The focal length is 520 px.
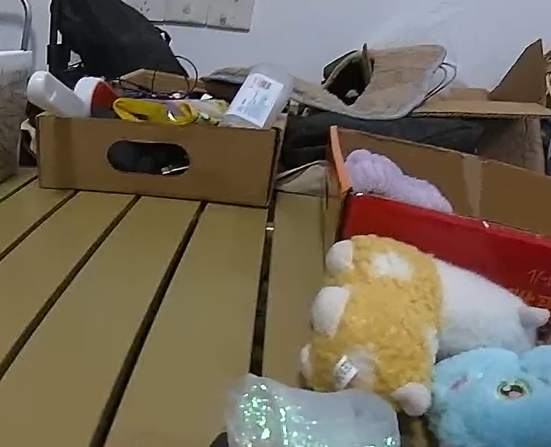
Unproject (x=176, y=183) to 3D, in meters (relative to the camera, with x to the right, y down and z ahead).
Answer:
(-0.086, -0.036, 0.446)

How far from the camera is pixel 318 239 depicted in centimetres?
40.4

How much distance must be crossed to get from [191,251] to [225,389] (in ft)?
0.485

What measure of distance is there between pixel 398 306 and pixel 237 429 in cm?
10.4

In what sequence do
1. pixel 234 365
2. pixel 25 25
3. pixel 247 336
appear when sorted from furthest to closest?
pixel 25 25 > pixel 247 336 > pixel 234 365

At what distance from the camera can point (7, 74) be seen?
416 mm

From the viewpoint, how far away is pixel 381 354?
0.191 meters

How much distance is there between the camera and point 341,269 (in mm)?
240

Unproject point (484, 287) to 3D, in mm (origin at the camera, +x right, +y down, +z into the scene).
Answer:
(106, 30, 247)

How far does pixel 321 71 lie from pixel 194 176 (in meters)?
0.643

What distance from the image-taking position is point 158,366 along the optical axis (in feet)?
0.753

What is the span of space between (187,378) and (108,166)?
0.886 feet

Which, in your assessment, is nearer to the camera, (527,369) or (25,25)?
(527,369)

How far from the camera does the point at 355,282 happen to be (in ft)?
0.738

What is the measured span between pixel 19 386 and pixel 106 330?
5.9 cm

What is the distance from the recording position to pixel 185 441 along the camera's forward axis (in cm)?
18.7

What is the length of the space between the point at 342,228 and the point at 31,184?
321 millimetres

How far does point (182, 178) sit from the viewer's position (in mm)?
443

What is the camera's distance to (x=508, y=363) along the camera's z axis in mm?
193

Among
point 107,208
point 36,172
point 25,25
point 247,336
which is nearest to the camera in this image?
point 247,336

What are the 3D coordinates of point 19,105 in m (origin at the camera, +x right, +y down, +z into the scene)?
(-0.250, -0.125, 0.458)

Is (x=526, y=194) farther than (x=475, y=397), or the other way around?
(x=526, y=194)

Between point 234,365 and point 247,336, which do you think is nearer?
point 234,365
